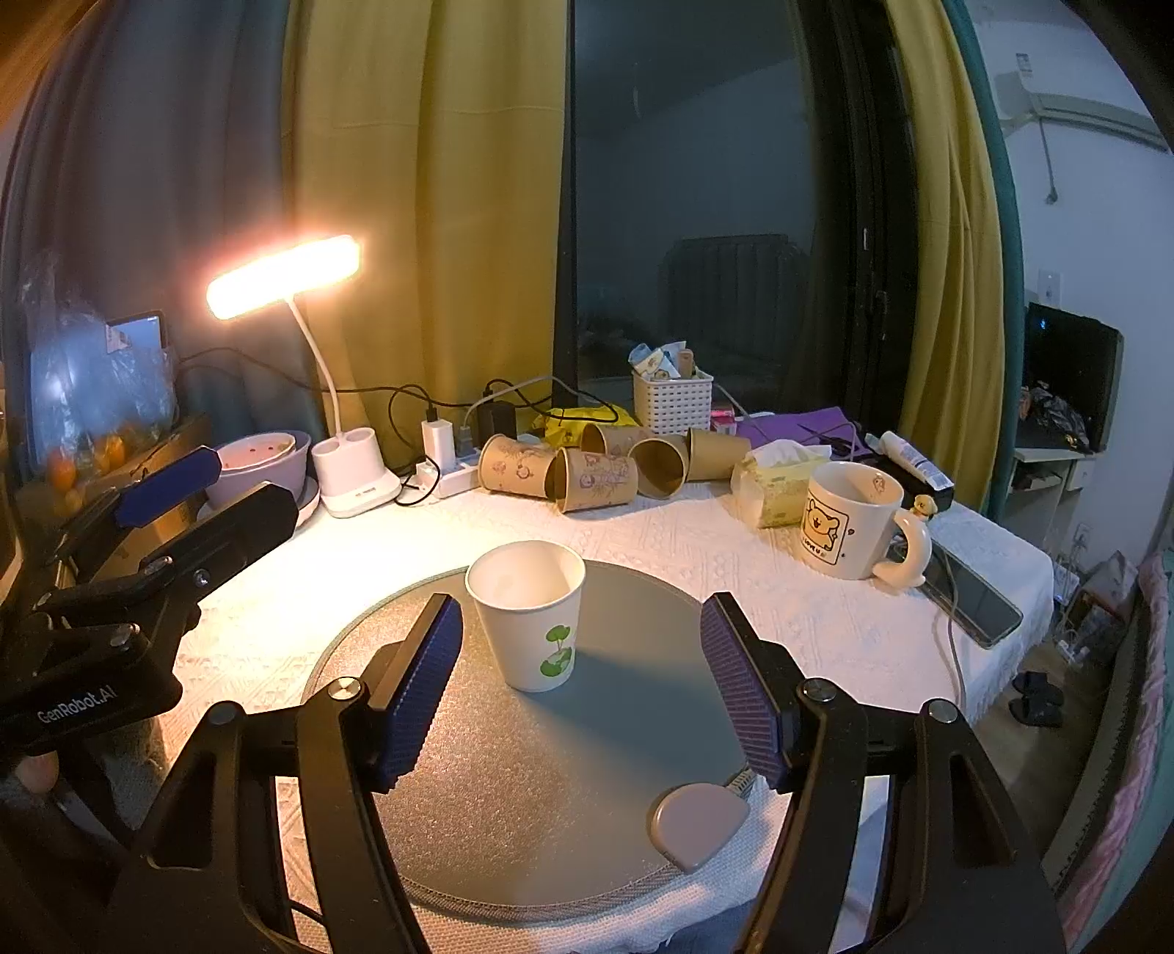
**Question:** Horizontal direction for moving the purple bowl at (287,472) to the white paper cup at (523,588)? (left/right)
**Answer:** right

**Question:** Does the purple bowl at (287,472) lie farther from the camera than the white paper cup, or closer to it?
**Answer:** farther

